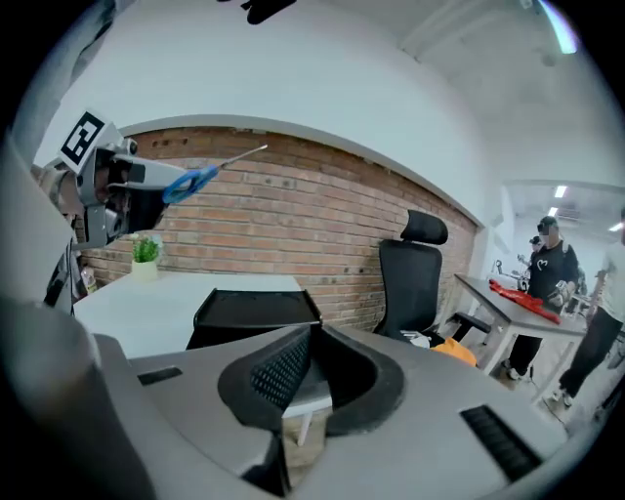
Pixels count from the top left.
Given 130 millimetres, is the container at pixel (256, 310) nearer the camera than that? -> No.
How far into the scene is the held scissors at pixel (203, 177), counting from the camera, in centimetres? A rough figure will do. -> 14 centimetres.
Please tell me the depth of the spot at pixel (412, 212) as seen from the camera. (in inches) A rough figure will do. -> 28 inches.
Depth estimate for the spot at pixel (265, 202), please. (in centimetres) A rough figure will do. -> 66 centimetres.
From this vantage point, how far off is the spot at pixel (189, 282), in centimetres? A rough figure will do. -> 51 centimetres.
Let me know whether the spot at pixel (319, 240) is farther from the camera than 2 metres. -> No.
